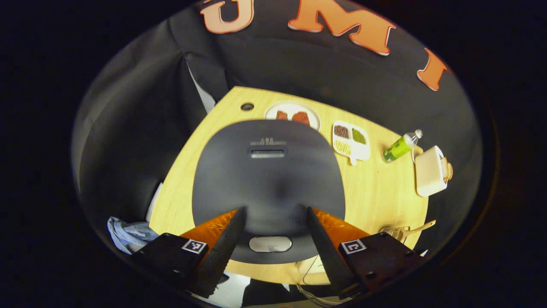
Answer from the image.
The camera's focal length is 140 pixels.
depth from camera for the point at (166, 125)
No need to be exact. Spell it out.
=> Sixty-six centimetres
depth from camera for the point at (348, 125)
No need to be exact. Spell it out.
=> Forty-nine centimetres
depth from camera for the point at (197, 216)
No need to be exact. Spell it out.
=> Fourteen centimetres
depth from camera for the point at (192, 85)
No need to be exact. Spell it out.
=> Seventy-one centimetres
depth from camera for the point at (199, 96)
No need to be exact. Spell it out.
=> Eighty-six centimetres
